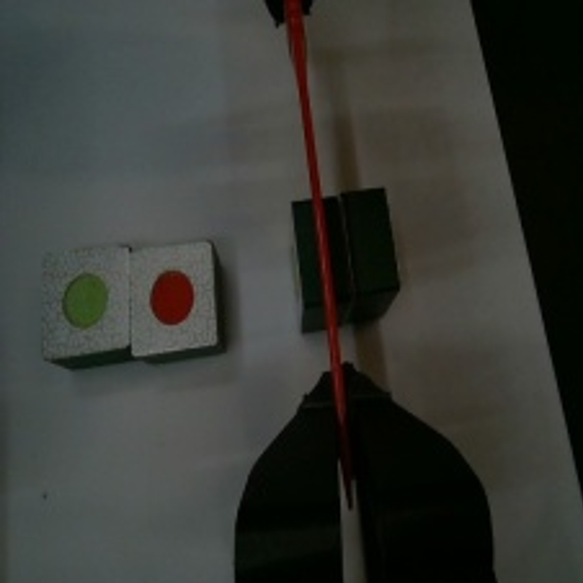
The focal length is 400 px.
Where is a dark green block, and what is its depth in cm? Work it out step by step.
Pixel: (370, 238)
Opposite edges: (351, 256), (392, 253)
Size in the image = sqrt((392 - 351)**2 + (256 - 253)**2) = 41 px
Real size ~ 1.6 cm
Depth = focal length * real size / size in the image = 400 * 1.6 / 41 = 15.6 cm
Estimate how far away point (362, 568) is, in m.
0.174
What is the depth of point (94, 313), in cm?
16.4
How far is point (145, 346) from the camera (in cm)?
16.3
